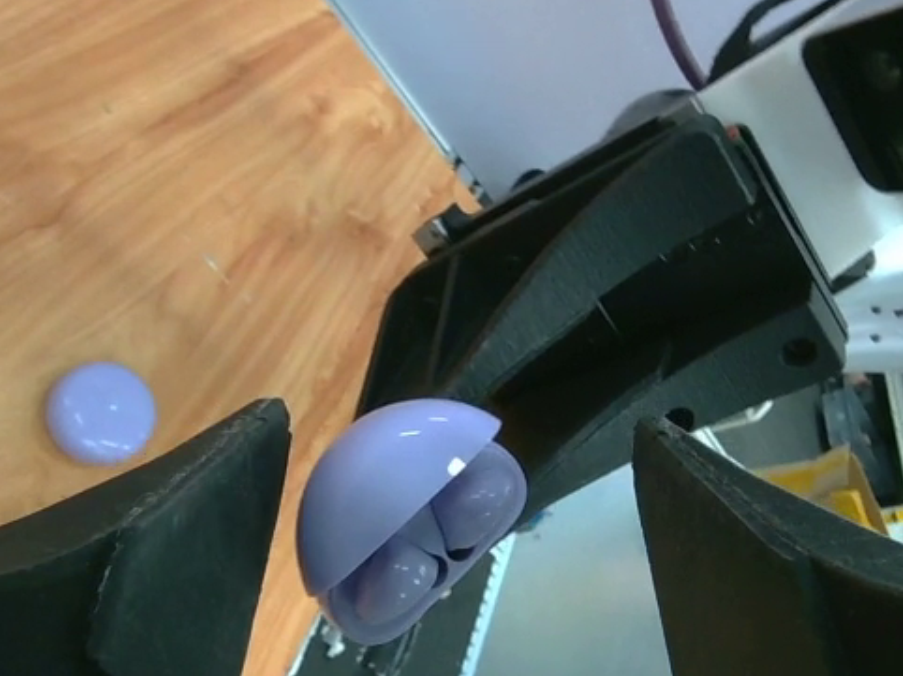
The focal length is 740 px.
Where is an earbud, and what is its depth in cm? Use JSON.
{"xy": [398, 573], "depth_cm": 13.7}
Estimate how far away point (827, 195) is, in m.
0.174
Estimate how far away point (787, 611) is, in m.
0.073
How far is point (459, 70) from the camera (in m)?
0.729
